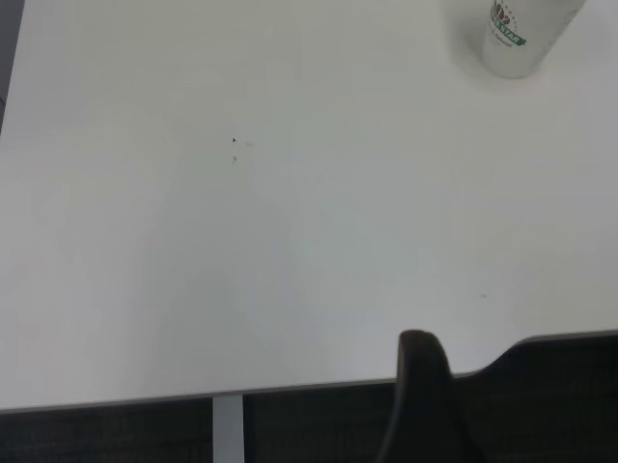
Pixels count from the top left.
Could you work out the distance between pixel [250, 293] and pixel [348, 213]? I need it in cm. around 11.3 cm
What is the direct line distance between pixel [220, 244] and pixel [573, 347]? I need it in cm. around 108.3 cm
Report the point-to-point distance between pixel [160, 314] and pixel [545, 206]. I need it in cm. around 34.7 cm
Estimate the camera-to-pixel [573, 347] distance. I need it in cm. around 133.7 cm
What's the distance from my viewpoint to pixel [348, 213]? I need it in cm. around 52.6 cm
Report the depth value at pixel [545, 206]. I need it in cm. around 53.2 cm
